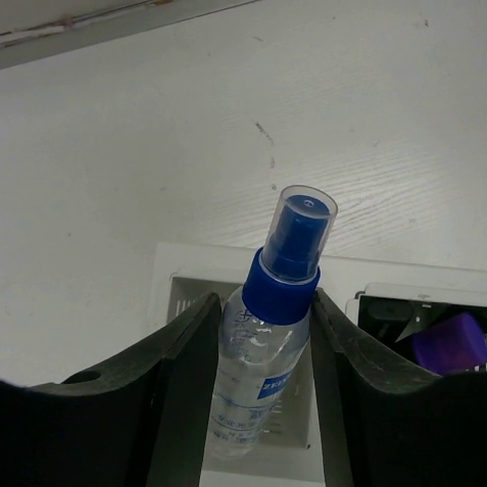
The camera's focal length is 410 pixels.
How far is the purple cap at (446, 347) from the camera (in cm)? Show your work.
True size: about 3.5 cm
Opposite edges: (417, 358), (483, 334)
Size in the image = sqrt((483 - 417)^2 + (358 - 334)^2) = 70 px
Depth = focal length * true size / size in the image = 410 * 3.5 / 70 = 20.5 cm
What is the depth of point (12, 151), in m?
0.34
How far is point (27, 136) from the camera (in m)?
0.34
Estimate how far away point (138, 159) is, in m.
0.34
